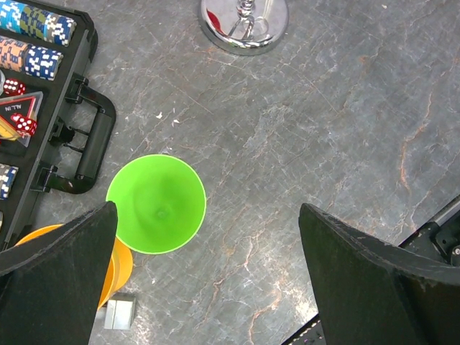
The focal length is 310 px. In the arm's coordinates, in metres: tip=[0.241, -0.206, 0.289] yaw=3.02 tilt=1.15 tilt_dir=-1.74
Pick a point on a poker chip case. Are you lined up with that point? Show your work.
Poker chip case: pixel (67, 90)
Spot straight below the gripper: (188, 242)
Error right in the image ≈ -0.157 m
Error up in the image ≈ 0.184 m
Image right, in the arm's axes = (cos(yaw), sin(yaw)) = (cos(3.02), sin(3.02)) = (-0.993, 0.121)
Image up, in the arm's axes = (-sin(yaw), cos(yaw)) = (-0.121, -0.993)
Move = error right × image right + error up × image up = -0.157 × (-0.993, 0.121) + 0.184 × (-0.121, -0.993) = (0.134, -0.202) m
Target = tip + move = (0.241, -0.206) + (0.134, -0.202) = (0.375, -0.408) m
Distance to move = √(0.134² + (-0.202)²) = 0.242 m
Lined up (within 0.02 m)? 0.242 ≥ 0.02, so no
